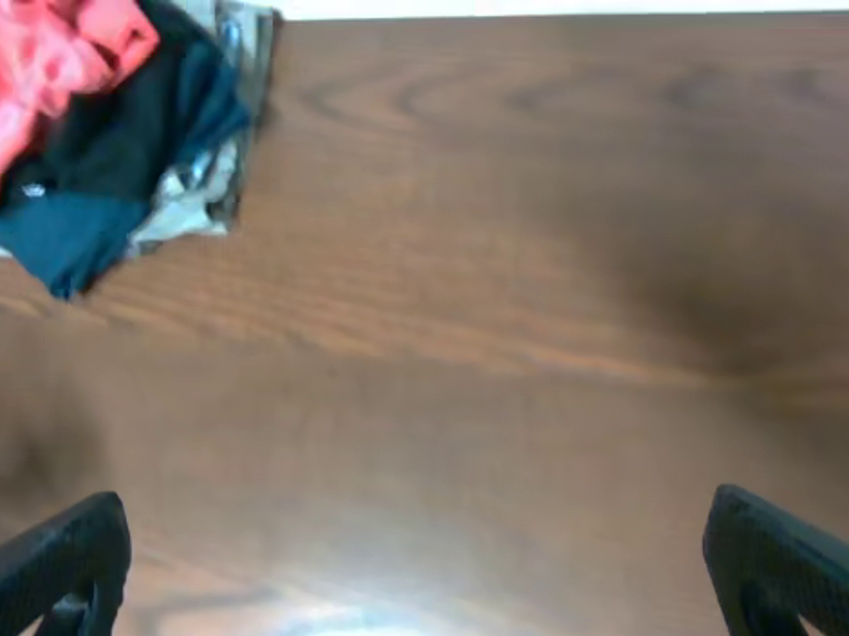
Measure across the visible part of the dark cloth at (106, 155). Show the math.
Physical size ≈ 24.7 cm
Edges: (13, 256), (213, 42)
Size in the image = √((213 − 13)² + (256 − 42)²) = 293 px
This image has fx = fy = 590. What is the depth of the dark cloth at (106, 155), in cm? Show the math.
Distance = focal length × physical size / size in the image = 590 × 24.7 / 293 = 49.7 cm
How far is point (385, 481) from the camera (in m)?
0.426
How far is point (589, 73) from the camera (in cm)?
51.0
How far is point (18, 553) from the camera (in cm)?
7.1
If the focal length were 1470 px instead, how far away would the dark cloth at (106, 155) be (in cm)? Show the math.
Distance = focal length × physical size / size in the image = 1470 × 24.7 / 293 = 123.9 cm
